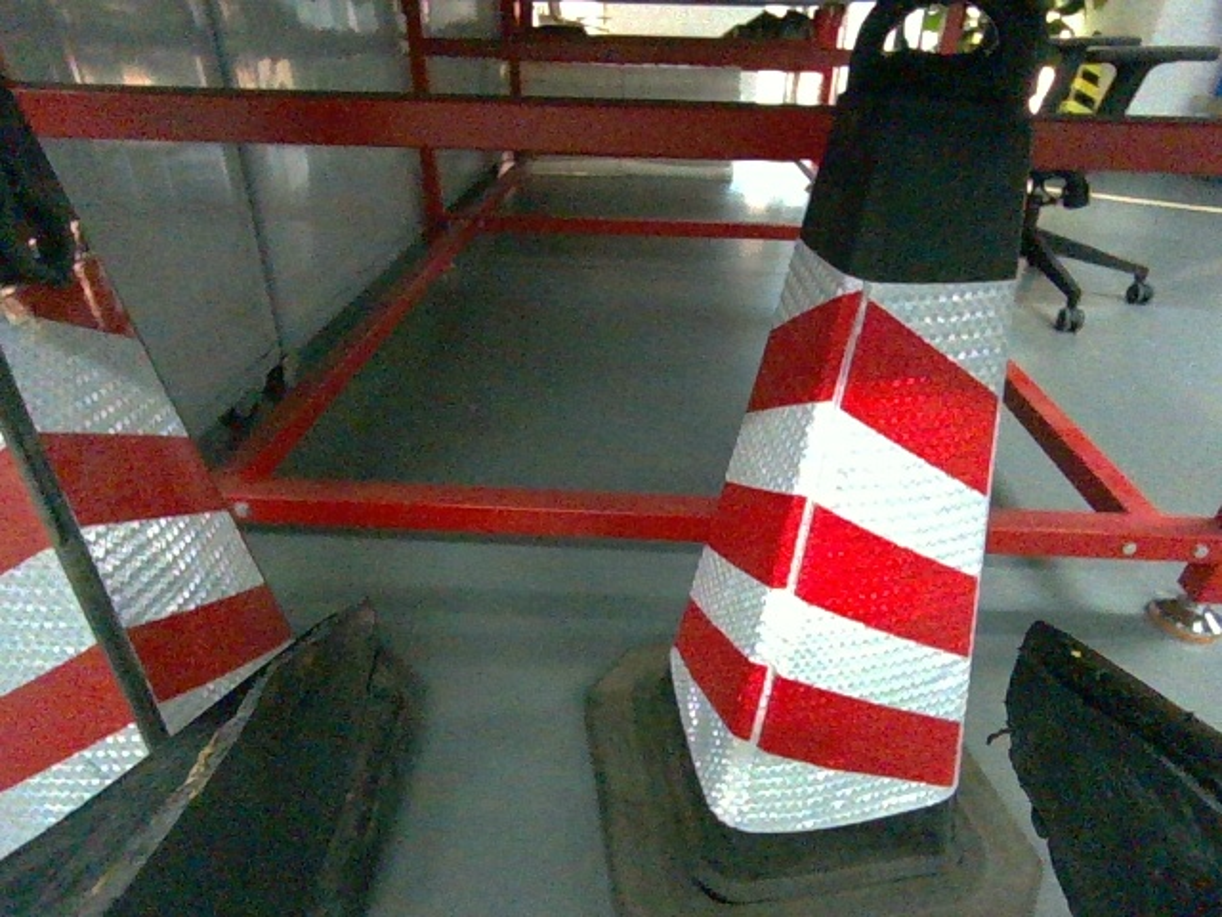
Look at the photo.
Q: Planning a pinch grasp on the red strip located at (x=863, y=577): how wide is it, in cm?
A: I'd put it at 6 cm.
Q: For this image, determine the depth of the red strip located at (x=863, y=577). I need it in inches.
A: Maybe 20 in.
